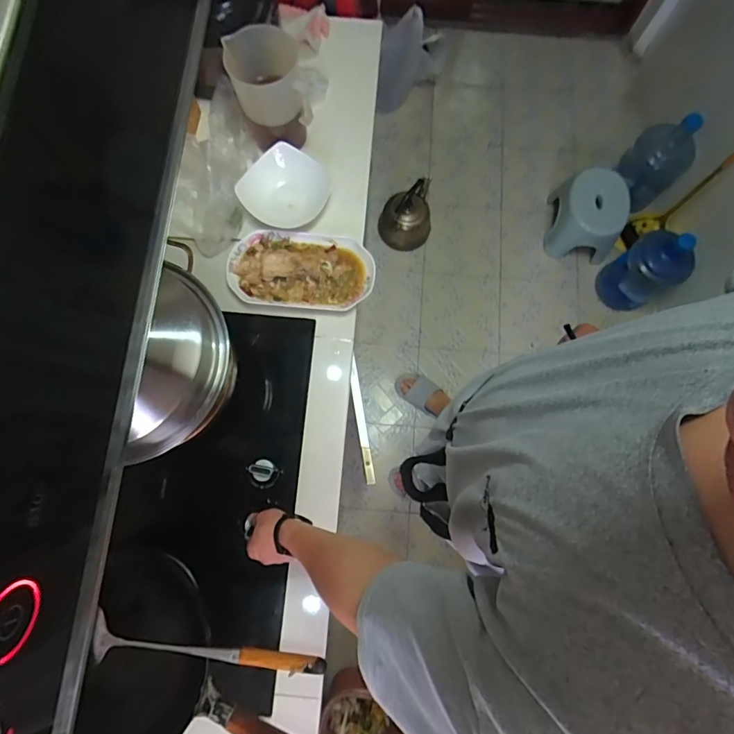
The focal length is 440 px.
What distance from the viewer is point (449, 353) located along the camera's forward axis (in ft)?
5.61

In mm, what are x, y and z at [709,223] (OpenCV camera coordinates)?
(1240, -521, 1596)

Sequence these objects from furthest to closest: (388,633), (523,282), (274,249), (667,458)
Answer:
(523,282)
(274,249)
(388,633)
(667,458)

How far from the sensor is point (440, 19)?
219.0cm

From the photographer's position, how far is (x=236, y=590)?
2.668 feet

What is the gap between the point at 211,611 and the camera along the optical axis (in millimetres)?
781

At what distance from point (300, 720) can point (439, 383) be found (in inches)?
44.60

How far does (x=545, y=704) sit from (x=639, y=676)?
46 millimetres

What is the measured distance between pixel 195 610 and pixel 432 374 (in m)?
1.13

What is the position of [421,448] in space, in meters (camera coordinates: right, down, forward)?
(0.092, 0.138, 0.748)

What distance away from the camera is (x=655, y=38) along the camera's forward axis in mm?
1987

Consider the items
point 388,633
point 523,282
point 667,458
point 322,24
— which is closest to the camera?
point 667,458

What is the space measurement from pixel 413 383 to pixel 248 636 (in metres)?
1.03

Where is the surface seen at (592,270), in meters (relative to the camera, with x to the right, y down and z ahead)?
(0.959, -0.409, 1.876)

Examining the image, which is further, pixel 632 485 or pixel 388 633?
pixel 388 633

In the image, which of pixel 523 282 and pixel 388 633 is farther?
pixel 523 282

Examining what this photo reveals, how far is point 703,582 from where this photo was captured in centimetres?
19.7

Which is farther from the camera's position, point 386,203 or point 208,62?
point 386,203

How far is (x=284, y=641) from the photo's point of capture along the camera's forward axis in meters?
0.77

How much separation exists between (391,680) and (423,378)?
130.2 cm

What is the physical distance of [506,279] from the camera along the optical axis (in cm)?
171.4

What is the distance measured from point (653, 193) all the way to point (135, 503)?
216.0 cm

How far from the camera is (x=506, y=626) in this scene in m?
0.26
